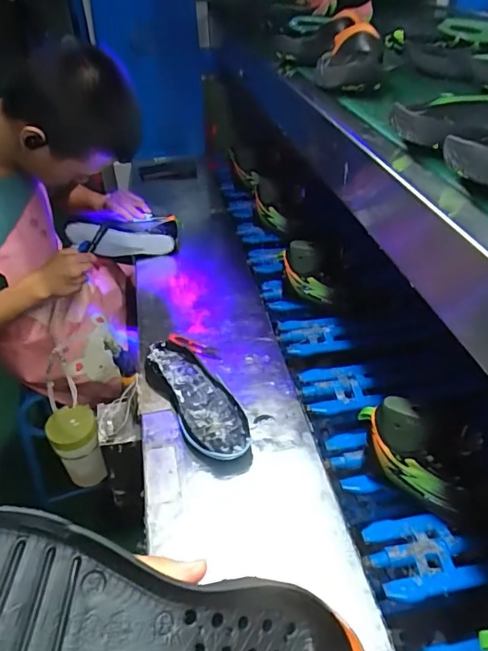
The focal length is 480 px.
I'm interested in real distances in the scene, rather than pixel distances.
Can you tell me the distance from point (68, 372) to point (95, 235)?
0.30m

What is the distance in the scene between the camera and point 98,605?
0.822 ft

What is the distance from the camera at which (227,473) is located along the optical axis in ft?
2.17

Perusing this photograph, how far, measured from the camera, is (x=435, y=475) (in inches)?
23.57

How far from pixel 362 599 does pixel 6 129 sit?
33.06 inches

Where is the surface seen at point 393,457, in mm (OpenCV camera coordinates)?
(195, 172, 628)

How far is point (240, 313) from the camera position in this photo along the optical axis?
93.2cm

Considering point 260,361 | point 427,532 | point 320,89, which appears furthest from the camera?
point 260,361

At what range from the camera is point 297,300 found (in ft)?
3.31

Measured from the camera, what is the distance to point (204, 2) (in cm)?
153.8

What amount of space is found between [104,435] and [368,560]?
16.81 inches

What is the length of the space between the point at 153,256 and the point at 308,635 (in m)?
0.91

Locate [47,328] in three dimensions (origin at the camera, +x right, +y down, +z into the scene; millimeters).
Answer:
(-424, 7, 1045)

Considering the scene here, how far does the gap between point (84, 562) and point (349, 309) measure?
2.560 ft

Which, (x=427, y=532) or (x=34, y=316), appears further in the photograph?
(x=34, y=316)

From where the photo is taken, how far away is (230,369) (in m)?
0.81

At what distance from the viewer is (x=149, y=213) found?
42.62 inches

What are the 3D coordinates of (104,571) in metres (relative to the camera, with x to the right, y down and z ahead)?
(-0.073, 0.129, 0.255)

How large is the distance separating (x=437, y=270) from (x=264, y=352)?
0.40 metres

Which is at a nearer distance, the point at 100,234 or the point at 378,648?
the point at 378,648

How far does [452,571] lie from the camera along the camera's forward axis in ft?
1.91

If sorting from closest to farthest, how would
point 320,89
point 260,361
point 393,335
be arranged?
point 320,89
point 260,361
point 393,335

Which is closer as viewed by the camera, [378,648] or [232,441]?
[378,648]
